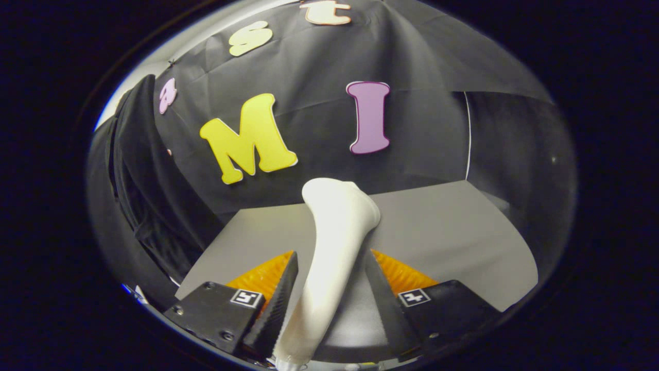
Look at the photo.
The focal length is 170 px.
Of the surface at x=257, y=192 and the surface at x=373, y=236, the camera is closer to the surface at x=373, y=236.
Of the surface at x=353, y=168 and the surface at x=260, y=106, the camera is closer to the surface at x=260, y=106.
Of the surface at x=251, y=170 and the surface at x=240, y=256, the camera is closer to the surface at x=240, y=256.
